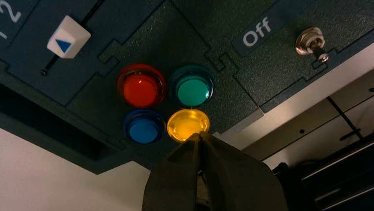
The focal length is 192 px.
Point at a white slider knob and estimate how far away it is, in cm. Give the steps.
Position in the image: (68, 36)
Edges: (56, 55), (79, 24)
Apparent span = √((79 − 56)² + (55 − 24)²) = 39 px
True span ≈ 2.0 cm
Depth = focal length × true span / apparent span = 192 × 2.0 / 39 = 9.8 cm
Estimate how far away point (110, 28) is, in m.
0.107
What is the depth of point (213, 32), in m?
0.113
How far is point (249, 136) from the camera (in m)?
0.278
